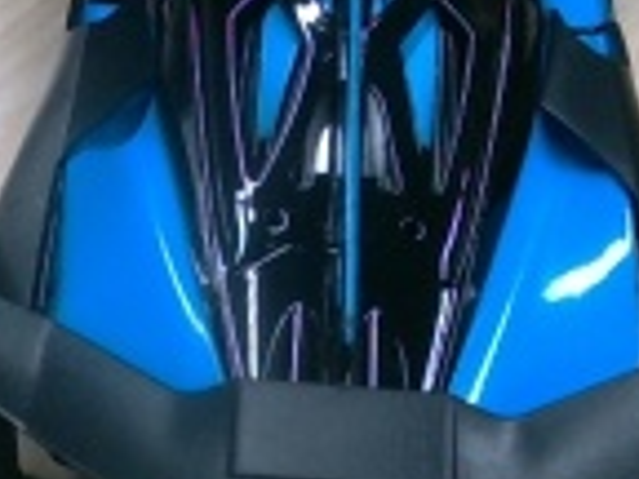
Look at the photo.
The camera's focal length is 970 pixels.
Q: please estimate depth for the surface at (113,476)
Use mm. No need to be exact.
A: 64 mm.
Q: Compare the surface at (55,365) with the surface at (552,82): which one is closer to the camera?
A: The surface at (55,365).
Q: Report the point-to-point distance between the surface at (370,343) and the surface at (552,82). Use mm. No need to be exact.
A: 32 mm.
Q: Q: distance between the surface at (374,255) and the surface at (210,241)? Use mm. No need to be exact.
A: 13 mm.
